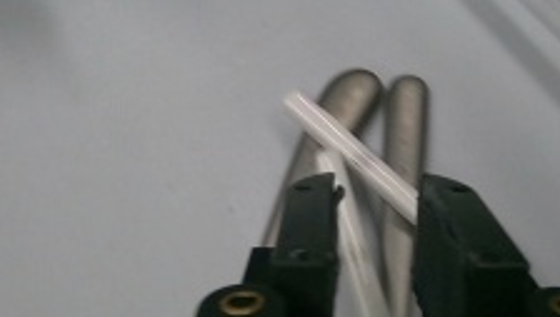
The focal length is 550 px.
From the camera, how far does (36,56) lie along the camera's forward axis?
21.4 cm

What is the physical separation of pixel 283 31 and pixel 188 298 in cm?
9.9

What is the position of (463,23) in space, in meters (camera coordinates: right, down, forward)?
(0.064, -0.046, 0.184)

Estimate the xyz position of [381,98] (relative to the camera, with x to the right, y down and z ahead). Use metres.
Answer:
(0.033, -0.019, 0.173)

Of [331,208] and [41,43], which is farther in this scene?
[41,43]

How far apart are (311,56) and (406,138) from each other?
0.048m

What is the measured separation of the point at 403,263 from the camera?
0.447 ft

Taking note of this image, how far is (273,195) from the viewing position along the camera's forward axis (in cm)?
16.5

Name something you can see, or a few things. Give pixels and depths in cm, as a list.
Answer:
- white plastic utensil handle (351, 153): 16.2 cm

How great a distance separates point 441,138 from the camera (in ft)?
0.539

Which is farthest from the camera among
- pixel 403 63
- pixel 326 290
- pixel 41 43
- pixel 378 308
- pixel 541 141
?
pixel 41 43

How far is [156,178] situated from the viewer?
0.176m

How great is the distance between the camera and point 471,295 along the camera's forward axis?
67 mm

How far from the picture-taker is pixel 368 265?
139mm

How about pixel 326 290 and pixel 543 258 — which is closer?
pixel 326 290

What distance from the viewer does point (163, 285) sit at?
0.158 metres

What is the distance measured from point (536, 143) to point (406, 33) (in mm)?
59
